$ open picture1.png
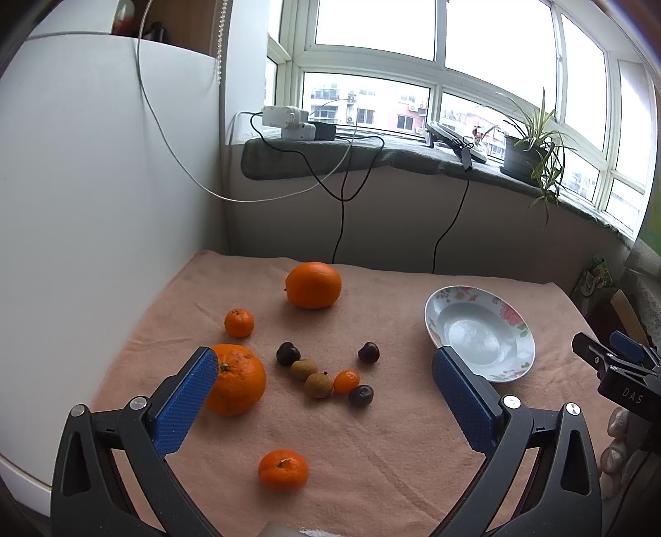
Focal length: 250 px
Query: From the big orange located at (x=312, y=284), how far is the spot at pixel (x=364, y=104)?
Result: ~114.4 centimeters
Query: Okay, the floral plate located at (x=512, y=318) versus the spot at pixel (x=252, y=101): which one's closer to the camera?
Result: the floral plate located at (x=512, y=318)
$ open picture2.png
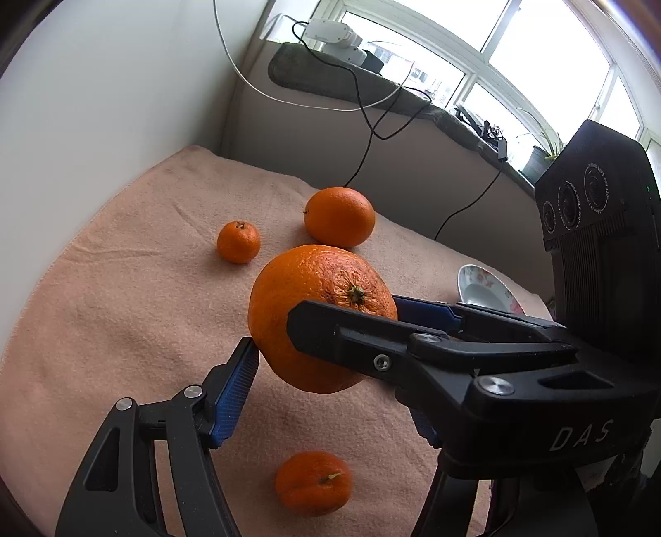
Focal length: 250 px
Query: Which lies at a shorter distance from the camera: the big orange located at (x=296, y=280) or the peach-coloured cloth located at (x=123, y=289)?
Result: the big orange
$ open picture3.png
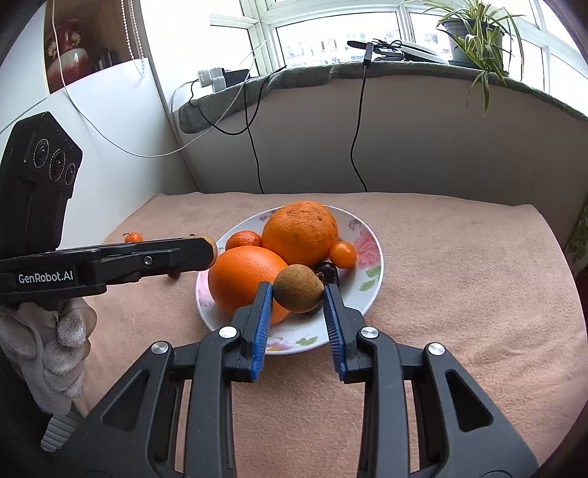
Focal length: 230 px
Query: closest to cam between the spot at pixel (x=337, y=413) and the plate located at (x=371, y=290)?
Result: the spot at pixel (x=337, y=413)
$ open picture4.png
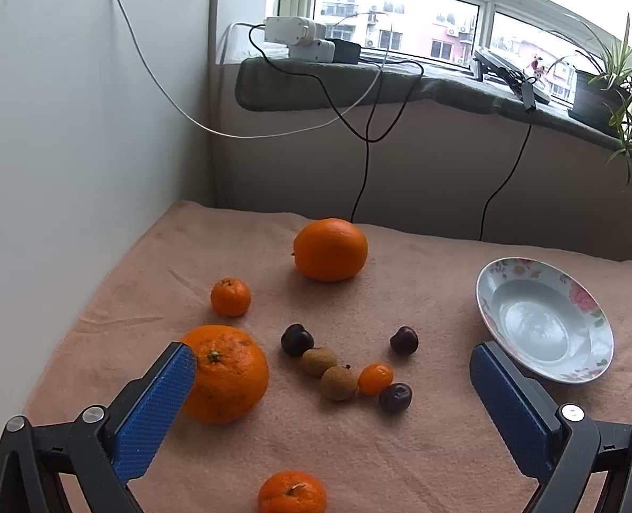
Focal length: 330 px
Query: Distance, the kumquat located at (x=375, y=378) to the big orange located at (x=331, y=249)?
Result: ~13.1 centimeters
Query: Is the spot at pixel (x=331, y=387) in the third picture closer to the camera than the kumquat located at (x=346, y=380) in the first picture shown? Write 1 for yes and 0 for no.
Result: 1
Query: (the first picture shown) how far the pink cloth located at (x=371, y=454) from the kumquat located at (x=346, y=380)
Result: ~8.0 centimeters
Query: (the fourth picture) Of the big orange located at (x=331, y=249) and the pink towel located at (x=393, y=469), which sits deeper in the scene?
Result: the big orange
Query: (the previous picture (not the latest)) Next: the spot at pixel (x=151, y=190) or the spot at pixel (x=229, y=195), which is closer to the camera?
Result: the spot at pixel (x=229, y=195)
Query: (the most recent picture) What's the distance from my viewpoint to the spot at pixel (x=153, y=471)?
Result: ~16.5 centimeters
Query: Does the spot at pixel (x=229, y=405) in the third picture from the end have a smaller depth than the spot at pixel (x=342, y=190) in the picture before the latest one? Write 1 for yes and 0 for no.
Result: 1
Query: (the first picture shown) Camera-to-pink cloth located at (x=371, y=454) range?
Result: ~18.5 centimeters
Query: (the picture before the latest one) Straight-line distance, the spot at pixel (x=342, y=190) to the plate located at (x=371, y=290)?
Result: ~33.6 centimeters
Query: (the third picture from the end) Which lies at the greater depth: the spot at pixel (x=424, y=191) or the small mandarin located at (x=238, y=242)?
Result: the spot at pixel (x=424, y=191)
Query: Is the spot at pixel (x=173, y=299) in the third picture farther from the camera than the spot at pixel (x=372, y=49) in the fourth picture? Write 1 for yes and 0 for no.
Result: 0
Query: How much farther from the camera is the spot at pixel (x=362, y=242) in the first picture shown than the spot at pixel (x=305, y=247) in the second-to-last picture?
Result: 36.5 centimeters
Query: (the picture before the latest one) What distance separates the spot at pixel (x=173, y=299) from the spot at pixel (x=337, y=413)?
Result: ~21.7 centimeters
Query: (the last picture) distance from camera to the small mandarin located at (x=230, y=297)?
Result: ~28.0 centimeters
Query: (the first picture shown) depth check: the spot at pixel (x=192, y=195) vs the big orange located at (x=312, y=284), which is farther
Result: the spot at pixel (x=192, y=195)
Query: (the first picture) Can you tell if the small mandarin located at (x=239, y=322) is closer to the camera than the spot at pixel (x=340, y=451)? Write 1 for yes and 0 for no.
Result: 0
